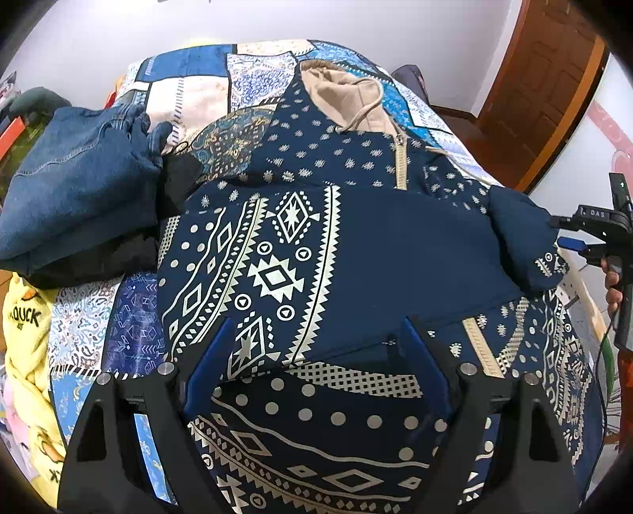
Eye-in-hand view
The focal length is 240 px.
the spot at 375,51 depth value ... 1.03 m
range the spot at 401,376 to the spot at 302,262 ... 0.10 m
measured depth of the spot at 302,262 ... 0.17 m
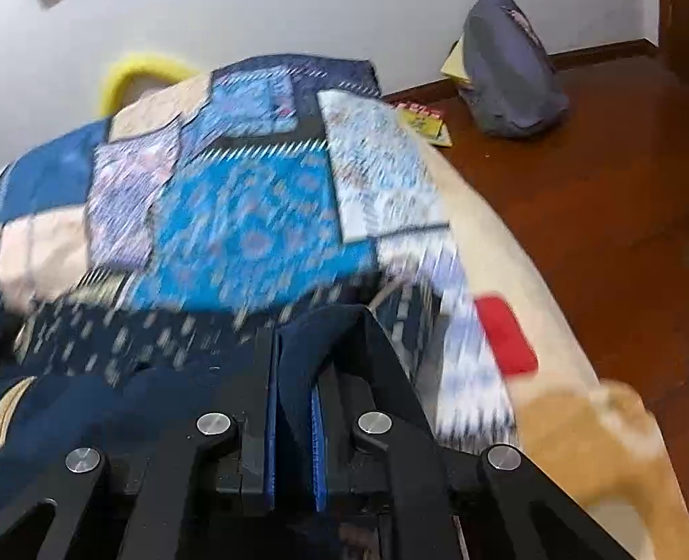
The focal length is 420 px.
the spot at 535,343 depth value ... 0.36 m
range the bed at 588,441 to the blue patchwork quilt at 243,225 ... 0.40 m
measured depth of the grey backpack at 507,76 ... 1.09 m
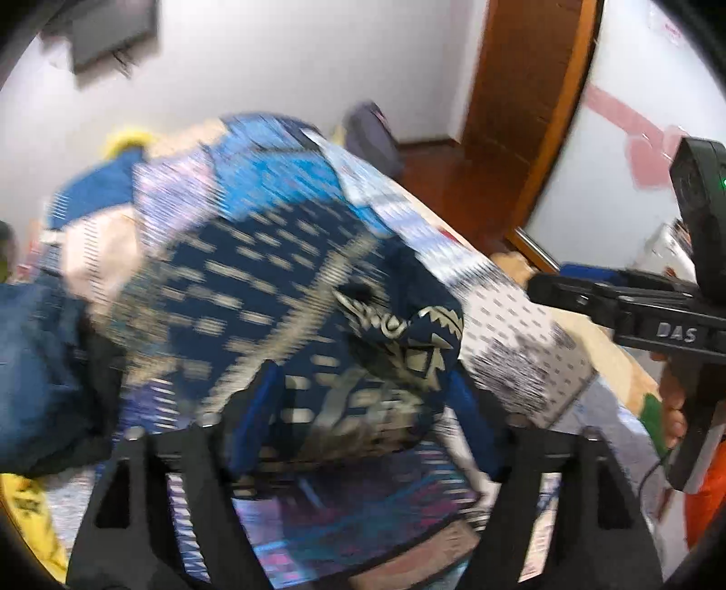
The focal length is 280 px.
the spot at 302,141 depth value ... 0.50 m
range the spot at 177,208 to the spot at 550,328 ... 0.59 m
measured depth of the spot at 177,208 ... 0.38 m
